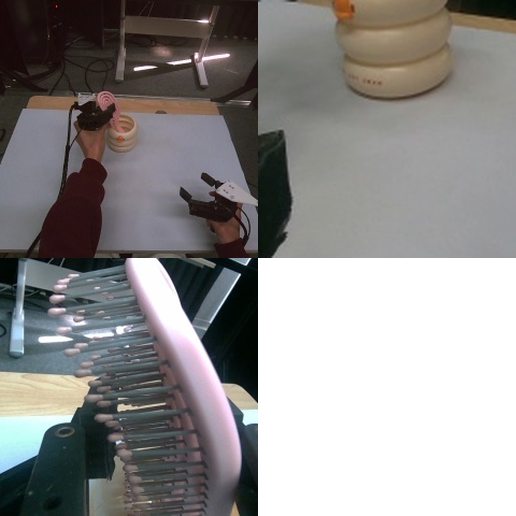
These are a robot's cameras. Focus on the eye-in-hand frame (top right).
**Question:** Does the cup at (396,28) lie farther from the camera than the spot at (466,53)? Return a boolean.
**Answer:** False

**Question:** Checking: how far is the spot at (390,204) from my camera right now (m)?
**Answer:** I'd estimate 0.243 m.

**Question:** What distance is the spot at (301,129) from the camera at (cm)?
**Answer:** Approximately 33.0 cm.

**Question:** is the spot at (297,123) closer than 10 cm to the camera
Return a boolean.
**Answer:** False

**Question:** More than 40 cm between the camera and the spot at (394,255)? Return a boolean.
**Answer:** False

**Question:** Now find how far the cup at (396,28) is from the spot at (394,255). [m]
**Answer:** Just about 0.178 m.

